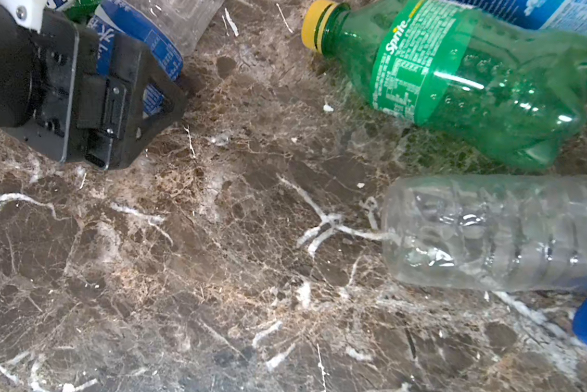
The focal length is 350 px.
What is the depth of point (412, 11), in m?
0.186
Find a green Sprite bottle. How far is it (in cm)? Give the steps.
Position in the image: (467, 76)
Edge pixels: (301, 37), (586, 112)
Size in pixels = sqrt((586 - 301)^2 + (112 - 37)^2) = 295 px
Actual size: about 15.7 cm
Distance = focal length * actual size / size in pixels = 350 * 15.7 / 295 = 18.6 cm
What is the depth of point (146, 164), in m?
0.272
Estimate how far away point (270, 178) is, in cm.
24.8
